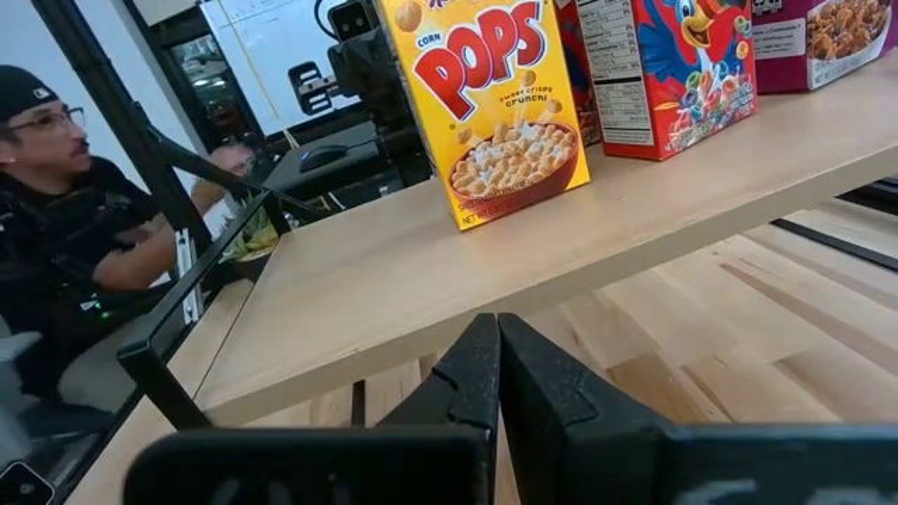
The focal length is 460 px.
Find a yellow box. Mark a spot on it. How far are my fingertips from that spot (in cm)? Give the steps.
Where the fingertips would meet: at (498, 330), depth: about 10.9 cm
Yellow box: at (490, 97), depth: about 20.6 cm
Ahead = object depth - fingertip depth = 20.6 - 10.9 = 9.7 cm
Right of the fingertips: about 0.6 cm
Down from the fingertips: about -8.9 cm
Distance = sqrt(ahead^2 + right^2 + down^2) = sqrt(9.7^2 + 0.6^2 + (-8.9)^2) = 13.2 cm
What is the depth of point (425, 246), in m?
0.230
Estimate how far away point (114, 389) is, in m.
0.535
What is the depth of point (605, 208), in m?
0.201
